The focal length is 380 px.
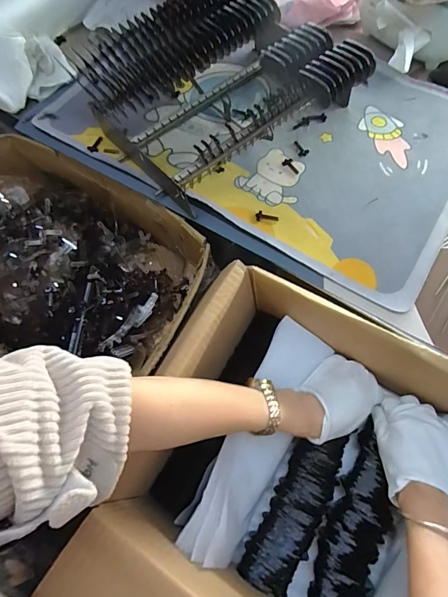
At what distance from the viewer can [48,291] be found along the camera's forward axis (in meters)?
0.583

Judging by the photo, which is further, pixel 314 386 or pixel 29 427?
pixel 314 386

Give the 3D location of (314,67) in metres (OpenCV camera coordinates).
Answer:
(0.114, -0.287, 0.440)

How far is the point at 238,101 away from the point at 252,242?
25.5 cm

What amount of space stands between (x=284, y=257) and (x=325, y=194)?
4.17 inches

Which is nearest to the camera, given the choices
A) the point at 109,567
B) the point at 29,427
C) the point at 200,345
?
the point at 29,427

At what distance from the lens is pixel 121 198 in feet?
1.880

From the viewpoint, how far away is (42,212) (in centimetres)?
62.1

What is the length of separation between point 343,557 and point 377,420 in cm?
15.1

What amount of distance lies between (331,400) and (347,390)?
2.4cm

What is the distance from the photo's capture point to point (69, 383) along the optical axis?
27.1 cm

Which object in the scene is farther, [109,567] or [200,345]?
[200,345]

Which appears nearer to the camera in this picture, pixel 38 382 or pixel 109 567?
pixel 38 382

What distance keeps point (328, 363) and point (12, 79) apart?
0.629 metres

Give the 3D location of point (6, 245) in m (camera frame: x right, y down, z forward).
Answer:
(-0.312, -0.080, 0.591)

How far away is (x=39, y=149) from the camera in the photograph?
23.53 inches

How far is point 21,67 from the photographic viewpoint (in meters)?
0.593

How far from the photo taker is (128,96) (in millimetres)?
508

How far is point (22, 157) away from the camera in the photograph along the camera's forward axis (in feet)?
2.064

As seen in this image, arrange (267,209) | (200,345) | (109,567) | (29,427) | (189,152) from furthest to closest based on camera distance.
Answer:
(189,152) → (267,209) → (200,345) → (109,567) → (29,427)

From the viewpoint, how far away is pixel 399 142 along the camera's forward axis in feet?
1.678

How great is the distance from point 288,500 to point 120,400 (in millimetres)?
274

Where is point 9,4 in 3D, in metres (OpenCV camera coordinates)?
(-0.393, -0.551, 0.727)
